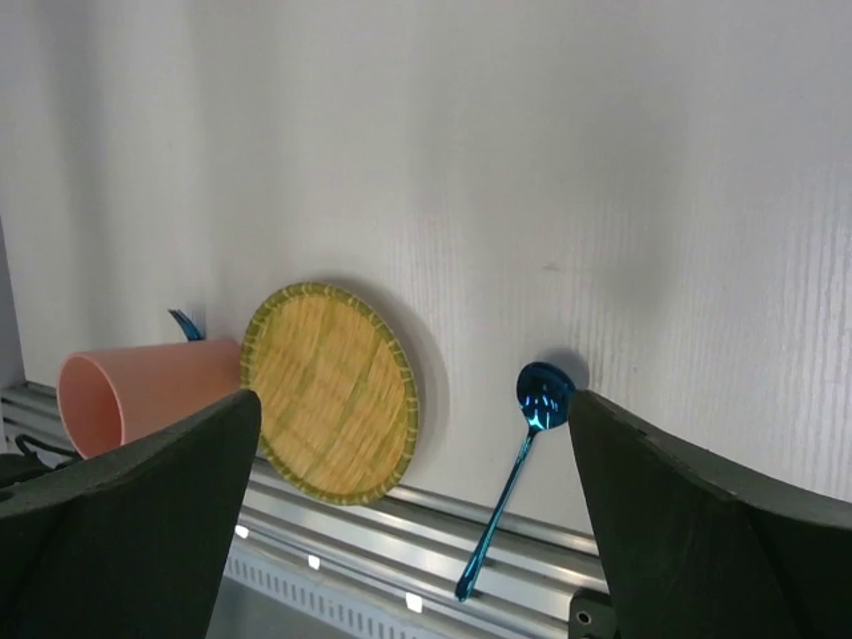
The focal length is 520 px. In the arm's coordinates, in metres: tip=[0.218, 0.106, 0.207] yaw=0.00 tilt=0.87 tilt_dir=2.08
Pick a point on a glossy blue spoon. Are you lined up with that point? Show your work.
Glossy blue spoon: at (546, 389)
Where the gripper would land, going straight down: (577, 317)
Offset right in the image ≈ -0.012 m
Offset up in the image ≈ -0.043 m
Image right, in the arm's axes = (cos(yaw), sin(yaw)) = (cos(0.00), sin(0.00)) = (1.000, 0.000)
Image up, in the arm's axes = (-sin(yaw), cos(yaw)) = (0.000, 1.000)
Move = offset right * image right + offset up * image up = -0.012 * (1.000, 0.000) + (-0.043) * (0.000, 1.000) = (-0.012, -0.043) m
Goal = tip + move = (0.218, 0.106) + (-0.012, -0.043) = (0.206, 0.063) m
Length of the move = sqrt((-0.012)^2 + (-0.043)^2) = 0.045 m
Lined up (within 0.02 m)? 0.045 >= 0.02, so no
